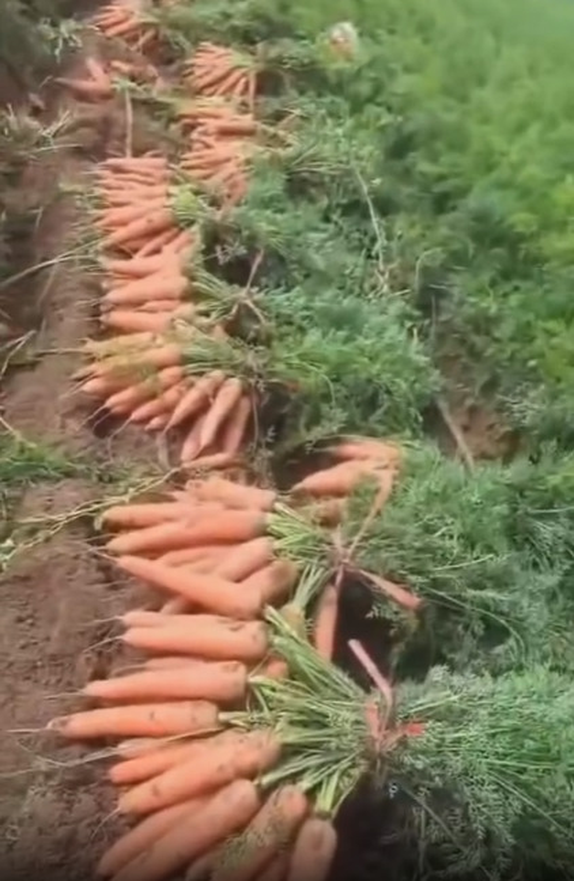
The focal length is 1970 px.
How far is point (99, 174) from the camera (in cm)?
308.0
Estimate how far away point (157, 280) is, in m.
2.85
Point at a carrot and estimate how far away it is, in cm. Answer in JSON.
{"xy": [138, 721], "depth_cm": 227.5}
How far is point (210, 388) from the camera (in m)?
2.69
